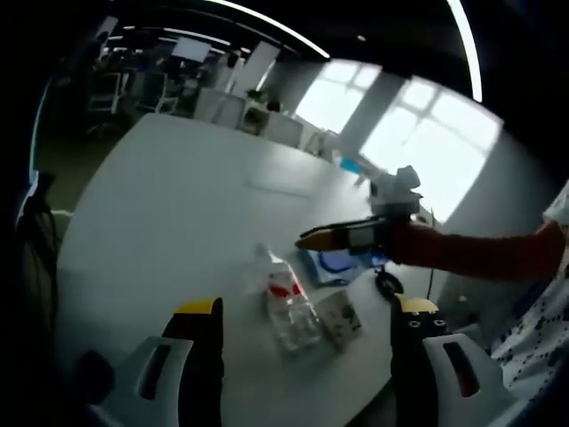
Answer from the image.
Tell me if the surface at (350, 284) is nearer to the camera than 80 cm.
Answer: yes
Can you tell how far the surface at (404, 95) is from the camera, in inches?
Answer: Roughly 88.1 in.
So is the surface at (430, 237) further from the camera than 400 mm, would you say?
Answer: no
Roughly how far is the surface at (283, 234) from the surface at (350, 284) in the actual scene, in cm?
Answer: Roughly 19.3 cm.
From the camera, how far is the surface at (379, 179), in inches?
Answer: Close to 10.0 in.
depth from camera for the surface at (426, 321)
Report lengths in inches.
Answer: Roughly 2.7 in from the viewpoint.
